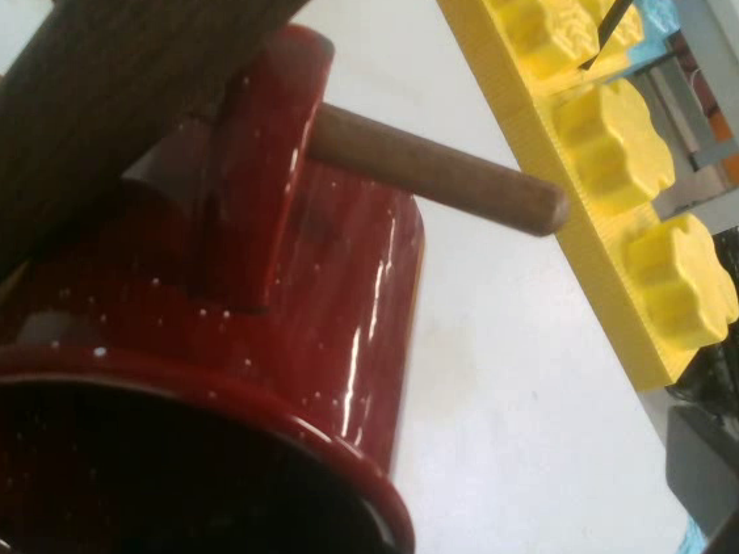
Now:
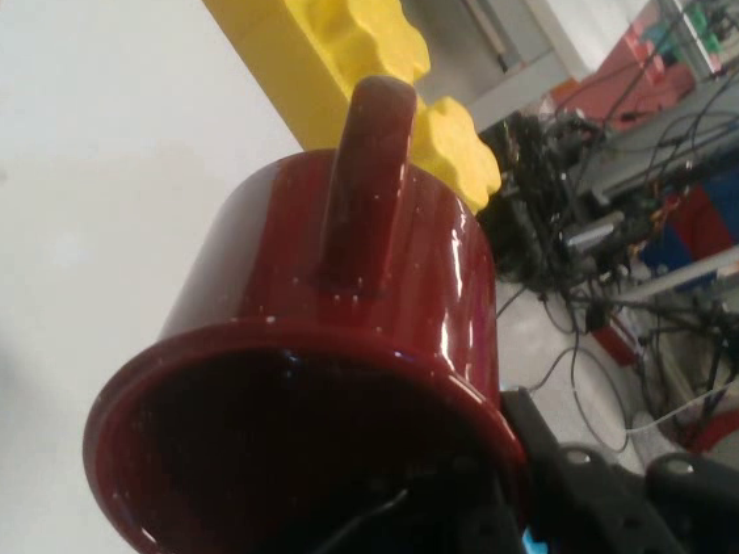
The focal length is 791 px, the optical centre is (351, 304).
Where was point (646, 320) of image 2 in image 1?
out of view
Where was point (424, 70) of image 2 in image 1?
[669, 182]
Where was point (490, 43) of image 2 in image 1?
[681, 142]
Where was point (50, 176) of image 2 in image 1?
hidden
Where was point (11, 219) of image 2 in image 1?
hidden
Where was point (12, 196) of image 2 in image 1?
hidden
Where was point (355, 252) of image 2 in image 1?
moved
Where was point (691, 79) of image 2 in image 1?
out of view
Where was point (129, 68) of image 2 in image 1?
hidden
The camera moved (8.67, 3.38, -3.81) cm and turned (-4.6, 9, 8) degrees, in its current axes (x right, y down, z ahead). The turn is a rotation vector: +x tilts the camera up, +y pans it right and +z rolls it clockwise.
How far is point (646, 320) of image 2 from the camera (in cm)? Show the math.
In image 1: out of view, so can't triangulate
Estimated depth ≈ 275.7 cm
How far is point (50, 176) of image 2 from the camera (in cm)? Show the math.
In image 1: hidden, so can't triangulate
Estimated depth ≈ 37.8 cm
